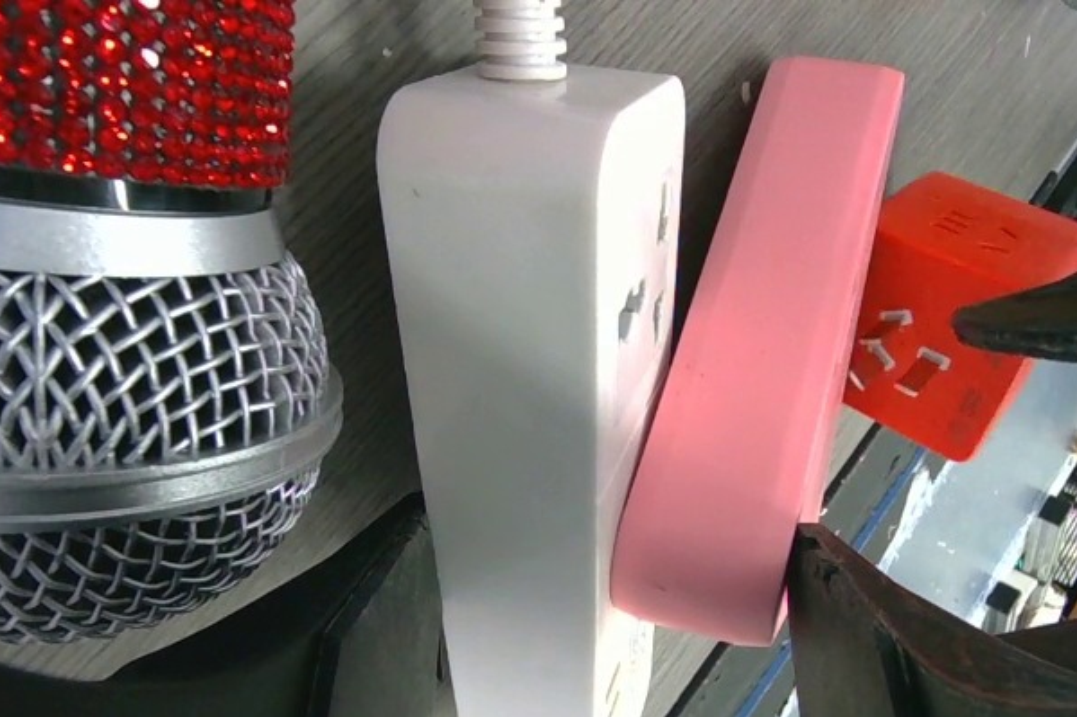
> If the robot exchanged the positions of the white power strip and the pink socket block at [729, 480], would the pink socket block at [729, 480] appear on the right or left of the white power strip?
Left.
> Dragging a cursor across the photo from the left edge to the right edge, which would it pass first, the white power strip or the pink socket block at [729, 480]?
The white power strip.
